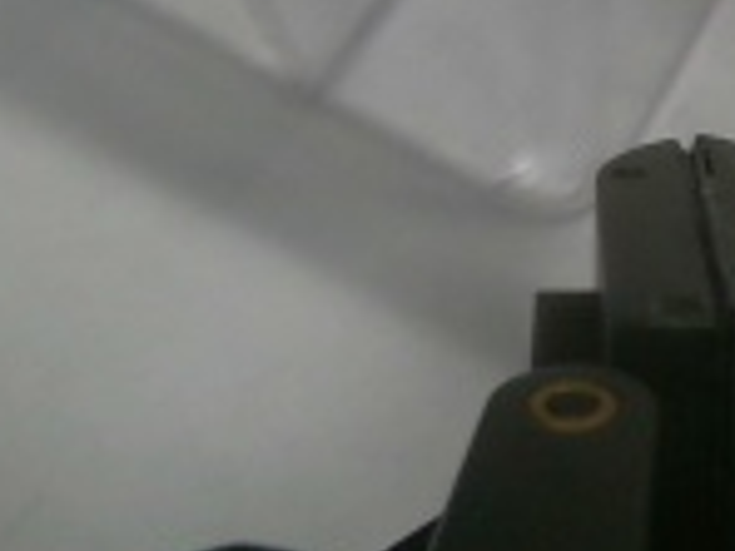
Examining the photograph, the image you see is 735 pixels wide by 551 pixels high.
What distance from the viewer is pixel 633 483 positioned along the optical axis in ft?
0.21

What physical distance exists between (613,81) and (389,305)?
45mm

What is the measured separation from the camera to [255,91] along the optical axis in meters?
0.16

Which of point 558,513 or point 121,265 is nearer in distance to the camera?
point 558,513

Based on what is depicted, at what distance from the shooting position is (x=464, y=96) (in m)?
0.15

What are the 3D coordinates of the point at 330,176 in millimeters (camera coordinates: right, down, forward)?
(-5, -14, 155)

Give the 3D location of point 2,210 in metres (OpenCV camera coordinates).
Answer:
(-0.049, -0.010, 0.163)

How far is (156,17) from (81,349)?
5.0 centimetres

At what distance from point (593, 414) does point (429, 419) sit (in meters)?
0.07

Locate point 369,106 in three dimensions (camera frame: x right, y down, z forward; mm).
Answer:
(1, -24, 157)

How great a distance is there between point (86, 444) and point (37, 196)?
36mm

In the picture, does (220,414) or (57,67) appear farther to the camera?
(57,67)

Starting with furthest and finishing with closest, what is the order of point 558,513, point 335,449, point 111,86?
point 111,86, point 335,449, point 558,513

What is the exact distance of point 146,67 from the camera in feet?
0.54

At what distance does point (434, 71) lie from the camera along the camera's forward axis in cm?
15.7

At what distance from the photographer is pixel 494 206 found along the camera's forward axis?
14.9cm

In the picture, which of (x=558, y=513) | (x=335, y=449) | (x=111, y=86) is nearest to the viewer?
(x=558, y=513)

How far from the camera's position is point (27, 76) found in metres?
0.17

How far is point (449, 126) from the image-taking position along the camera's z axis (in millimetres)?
154

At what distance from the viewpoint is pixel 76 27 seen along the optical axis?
0.558 ft

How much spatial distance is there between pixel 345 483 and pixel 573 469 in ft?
0.26

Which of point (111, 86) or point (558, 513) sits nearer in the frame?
point (558, 513)
